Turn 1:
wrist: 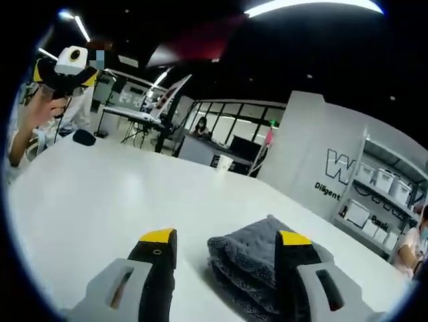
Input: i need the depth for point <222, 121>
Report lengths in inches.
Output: 202.9 in.
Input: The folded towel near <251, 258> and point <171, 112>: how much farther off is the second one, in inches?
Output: 21.8 in.
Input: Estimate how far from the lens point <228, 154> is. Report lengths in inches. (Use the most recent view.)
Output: 92.6 in.
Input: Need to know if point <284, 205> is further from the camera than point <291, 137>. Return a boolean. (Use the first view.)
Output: False
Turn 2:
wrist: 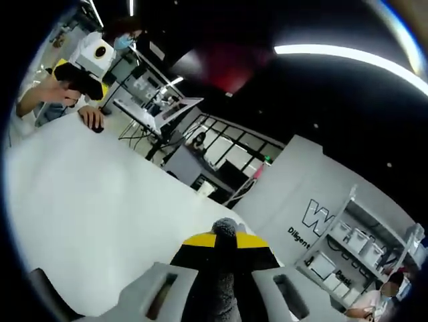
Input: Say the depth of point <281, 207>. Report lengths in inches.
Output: 95.7 in.
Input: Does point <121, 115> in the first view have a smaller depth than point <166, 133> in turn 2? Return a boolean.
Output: True
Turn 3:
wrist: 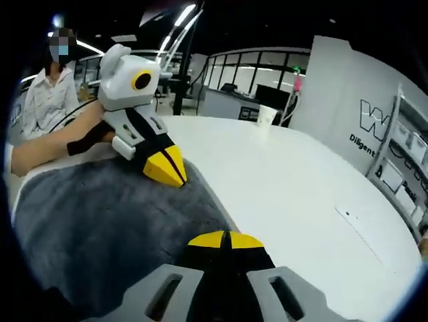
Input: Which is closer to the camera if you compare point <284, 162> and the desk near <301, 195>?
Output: The desk near <301, 195>.
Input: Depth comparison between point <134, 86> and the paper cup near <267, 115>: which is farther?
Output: The paper cup near <267, 115>.
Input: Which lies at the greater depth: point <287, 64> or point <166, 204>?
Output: Point <287, 64>.
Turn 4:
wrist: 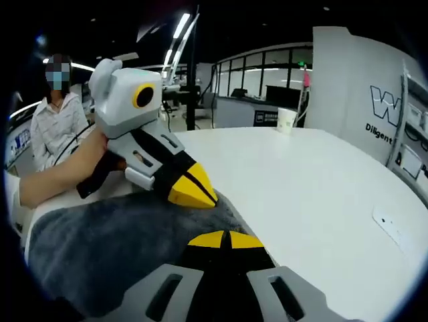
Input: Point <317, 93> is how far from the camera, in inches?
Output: 68.6 in.
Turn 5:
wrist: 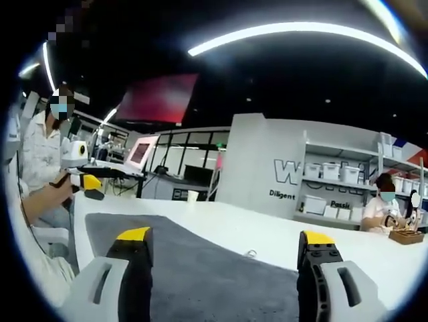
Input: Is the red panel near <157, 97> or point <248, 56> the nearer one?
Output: The red panel near <157, 97>.
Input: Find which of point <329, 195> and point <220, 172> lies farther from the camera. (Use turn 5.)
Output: Point <220, 172>.
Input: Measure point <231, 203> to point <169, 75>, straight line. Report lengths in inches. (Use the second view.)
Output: 233.2 in.
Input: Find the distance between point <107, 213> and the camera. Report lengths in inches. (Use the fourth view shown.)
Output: 4.5 in.
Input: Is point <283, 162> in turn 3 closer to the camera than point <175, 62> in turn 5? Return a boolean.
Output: True
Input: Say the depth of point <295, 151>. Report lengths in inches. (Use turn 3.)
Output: 15.6 in.
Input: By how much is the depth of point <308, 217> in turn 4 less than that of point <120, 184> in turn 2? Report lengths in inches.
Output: 5.7 in.
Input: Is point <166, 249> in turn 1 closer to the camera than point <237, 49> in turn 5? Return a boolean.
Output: True
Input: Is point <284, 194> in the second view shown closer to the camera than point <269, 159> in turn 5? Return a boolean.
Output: True
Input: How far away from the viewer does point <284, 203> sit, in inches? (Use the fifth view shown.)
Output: 100.7 in.
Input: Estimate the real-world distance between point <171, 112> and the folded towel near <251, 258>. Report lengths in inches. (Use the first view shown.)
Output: 29.2 in.
